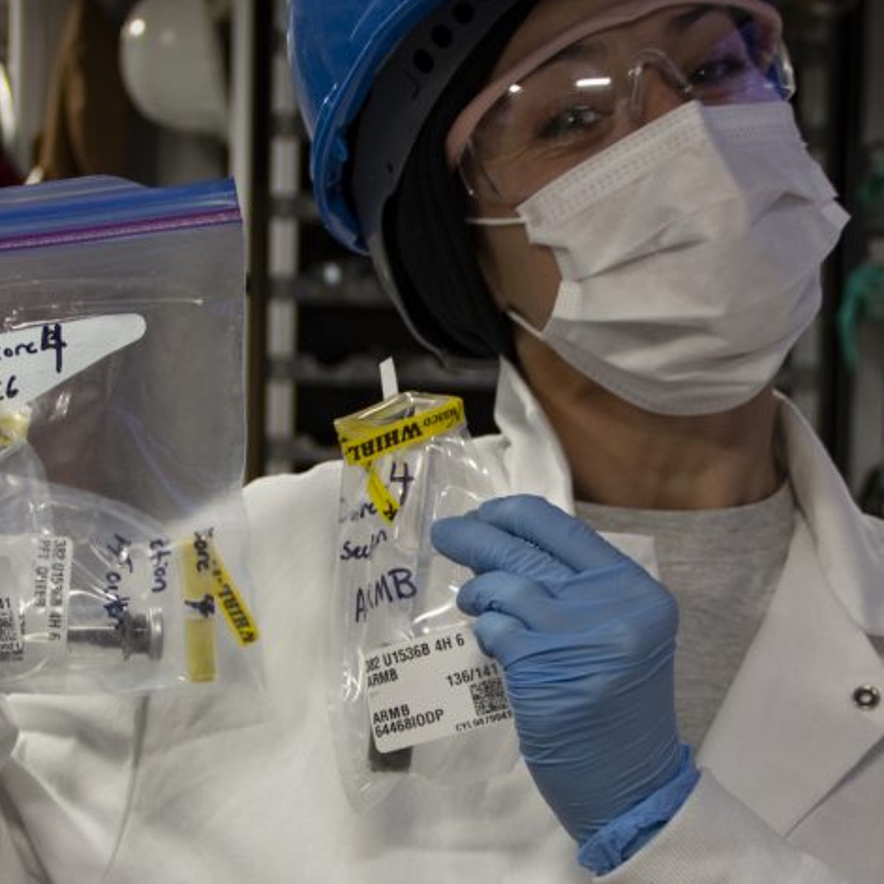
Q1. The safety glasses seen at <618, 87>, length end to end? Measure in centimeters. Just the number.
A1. 15.4

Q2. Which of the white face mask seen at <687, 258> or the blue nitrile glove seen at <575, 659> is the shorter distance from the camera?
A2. blue nitrile glove

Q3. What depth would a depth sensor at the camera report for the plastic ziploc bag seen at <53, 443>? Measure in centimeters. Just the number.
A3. 103.5

